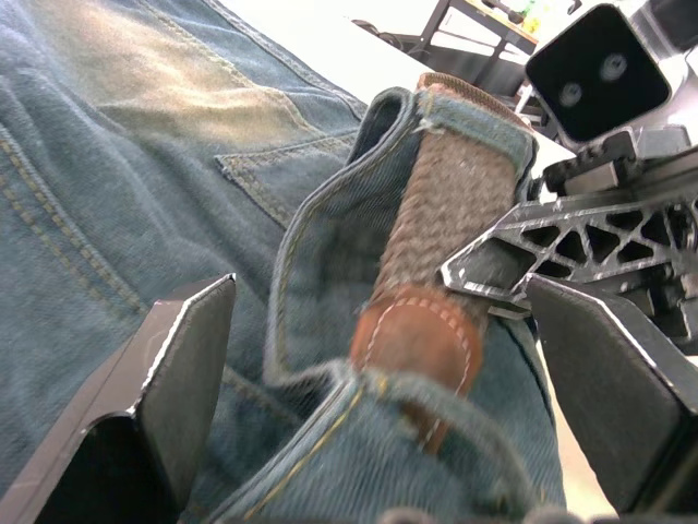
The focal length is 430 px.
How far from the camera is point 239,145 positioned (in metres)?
0.23

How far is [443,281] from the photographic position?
0.11 m

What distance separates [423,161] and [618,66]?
9.1cm

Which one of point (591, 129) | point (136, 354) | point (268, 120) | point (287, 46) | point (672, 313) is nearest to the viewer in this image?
point (136, 354)

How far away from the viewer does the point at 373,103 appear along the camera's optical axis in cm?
14.9

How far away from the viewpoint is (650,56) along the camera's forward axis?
0.15 metres

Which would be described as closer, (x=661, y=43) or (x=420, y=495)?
(x=420, y=495)

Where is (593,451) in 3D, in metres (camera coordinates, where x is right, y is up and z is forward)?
(0.046, -0.036, 0.079)

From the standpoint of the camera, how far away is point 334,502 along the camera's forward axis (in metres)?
0.07

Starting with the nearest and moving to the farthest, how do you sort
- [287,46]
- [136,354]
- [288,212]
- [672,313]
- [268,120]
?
[136,354] < [672,313] < [288,212] < [268,120] < [287,46]

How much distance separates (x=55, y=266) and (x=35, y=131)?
0.183 ft

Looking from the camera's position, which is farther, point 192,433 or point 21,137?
point 21,137

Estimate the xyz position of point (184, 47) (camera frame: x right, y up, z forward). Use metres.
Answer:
(-0.111, 0.143, 0.286)

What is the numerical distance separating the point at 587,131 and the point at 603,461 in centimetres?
13.2

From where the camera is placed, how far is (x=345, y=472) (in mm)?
76

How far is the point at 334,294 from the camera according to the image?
0.15m

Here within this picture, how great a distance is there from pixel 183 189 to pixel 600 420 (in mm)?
163

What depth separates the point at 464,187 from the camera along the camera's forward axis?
0.396 ft

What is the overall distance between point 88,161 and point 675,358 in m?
0.17

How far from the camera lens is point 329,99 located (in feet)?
1.07

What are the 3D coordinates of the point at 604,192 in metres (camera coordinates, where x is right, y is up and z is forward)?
(0.078, 0.020, 0.130)

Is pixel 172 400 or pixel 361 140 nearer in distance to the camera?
pixel 172 400

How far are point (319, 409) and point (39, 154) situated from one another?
133 mm
